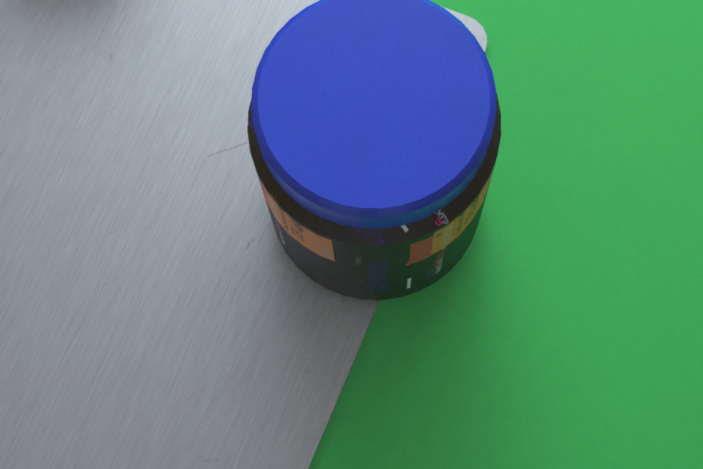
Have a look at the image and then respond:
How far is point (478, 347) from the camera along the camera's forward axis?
417 mm

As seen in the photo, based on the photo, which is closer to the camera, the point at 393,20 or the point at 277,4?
the point at 393,20

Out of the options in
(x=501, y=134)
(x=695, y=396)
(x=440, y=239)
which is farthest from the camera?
(x=501, y=134)

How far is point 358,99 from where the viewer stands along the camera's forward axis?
0.334 meters

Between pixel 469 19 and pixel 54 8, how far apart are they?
15.5cm

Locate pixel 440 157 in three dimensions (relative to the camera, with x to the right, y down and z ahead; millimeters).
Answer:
(24, -21, 329)

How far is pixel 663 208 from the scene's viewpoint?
0.429 m

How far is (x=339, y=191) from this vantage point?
0.327 metres

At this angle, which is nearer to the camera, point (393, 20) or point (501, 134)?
point (393, 20)

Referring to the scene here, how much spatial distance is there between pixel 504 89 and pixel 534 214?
0.048m

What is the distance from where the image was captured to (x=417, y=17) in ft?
1.116

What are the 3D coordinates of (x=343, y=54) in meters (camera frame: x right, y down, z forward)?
(-0.002, -0.050, 0.338)

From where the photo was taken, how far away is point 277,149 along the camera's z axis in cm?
33.1

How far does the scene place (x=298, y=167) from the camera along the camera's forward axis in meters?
0.329

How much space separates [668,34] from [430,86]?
0.150 meters

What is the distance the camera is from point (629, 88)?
44.1cm

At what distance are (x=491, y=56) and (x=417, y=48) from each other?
0.114 meters
